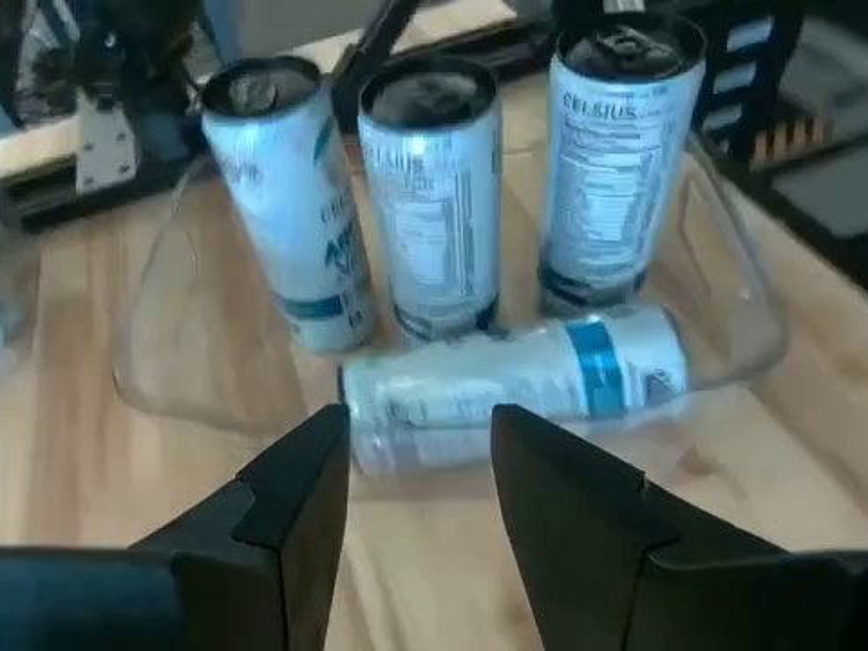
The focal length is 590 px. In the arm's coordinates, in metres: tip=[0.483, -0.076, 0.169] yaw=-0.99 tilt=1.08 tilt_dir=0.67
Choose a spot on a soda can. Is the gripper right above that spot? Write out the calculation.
Soda can: at (628, 69)
Spot straight below the gripper: below the picture
Gap right in the picture: about 0.081 m
Gap up in the picture: about 0.156 m
Picture right, in the arm's axes = (cos(yaw), sin(yaw)) = (cos(-0.99), sin(-0.99)) = (0.549, -0.836)
Picture up, in the arm's axes = (-sin(yaw), cos(yaw)) = (0.836, 0.549)
Move = gap right * picture right + gap up * picture up = 0.081 * (0.549, -0.836) + 0.156 * (0.836, 0.549) = (0.175, 0.018) m
Target = tip + move = (0.483, -0.076) + (0.175, 0.018) = (0.658, -0.058) m
Length of the move = sqrt(0.175^2 + 0.018^2) = 0.176 m
Lined up (within 0.02 m)? 0.176 >= 0.02, so no
